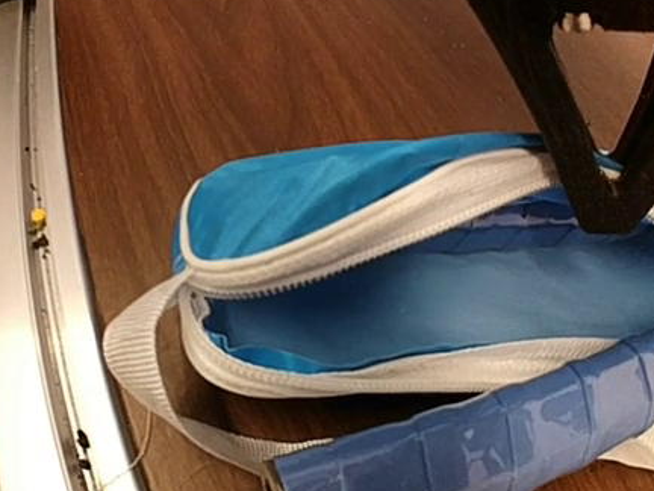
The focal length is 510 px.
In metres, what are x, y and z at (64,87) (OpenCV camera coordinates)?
(-0.116, -0.071, 0.200)

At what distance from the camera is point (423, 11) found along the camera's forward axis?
265 millimetres

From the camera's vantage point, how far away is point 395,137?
0.200 meters

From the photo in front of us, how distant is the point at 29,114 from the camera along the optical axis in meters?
0.188

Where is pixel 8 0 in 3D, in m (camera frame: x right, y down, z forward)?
(-0.188, -0.146, 0.240)

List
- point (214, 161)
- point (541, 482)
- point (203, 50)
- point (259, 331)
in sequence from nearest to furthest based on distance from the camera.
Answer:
point (541, 482)
point (259, 331)
point (214, 161)
point (203, 50)

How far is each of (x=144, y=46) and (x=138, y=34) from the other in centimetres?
1.2

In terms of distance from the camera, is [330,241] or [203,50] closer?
[330,241]

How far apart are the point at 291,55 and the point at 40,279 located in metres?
0.146

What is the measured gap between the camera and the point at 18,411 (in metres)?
0.122

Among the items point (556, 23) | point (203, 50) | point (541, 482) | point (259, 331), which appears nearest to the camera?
point (556, 23)

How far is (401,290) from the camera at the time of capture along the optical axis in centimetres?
15.2

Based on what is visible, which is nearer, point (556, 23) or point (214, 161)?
point (556, 23)

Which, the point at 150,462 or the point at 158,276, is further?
the point at 158,276

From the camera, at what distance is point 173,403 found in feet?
0.428

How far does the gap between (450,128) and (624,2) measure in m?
0.140

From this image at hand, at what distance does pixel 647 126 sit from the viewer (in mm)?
104

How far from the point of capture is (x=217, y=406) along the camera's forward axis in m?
0.132

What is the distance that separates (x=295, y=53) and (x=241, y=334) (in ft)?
0.479

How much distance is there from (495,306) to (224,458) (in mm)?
91

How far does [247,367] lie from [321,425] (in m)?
0.033

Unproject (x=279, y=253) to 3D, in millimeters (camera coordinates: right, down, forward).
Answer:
(-10, 2, 106)

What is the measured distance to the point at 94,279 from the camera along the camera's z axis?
5.87 inches
